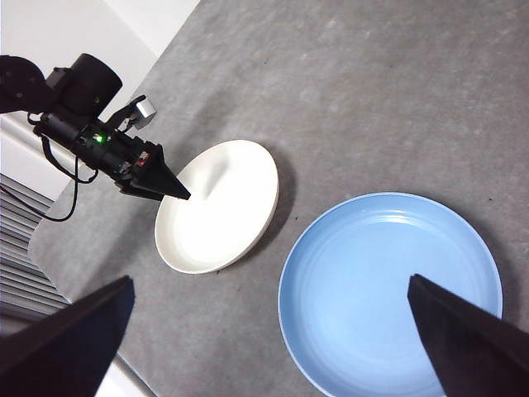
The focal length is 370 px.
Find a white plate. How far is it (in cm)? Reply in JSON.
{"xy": [218, 207], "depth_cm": 52.3}
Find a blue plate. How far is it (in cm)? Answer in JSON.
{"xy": [388, 289], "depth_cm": 35.5}
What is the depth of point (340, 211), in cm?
39.9
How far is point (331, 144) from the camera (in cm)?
48.2
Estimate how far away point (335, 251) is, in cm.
39.5
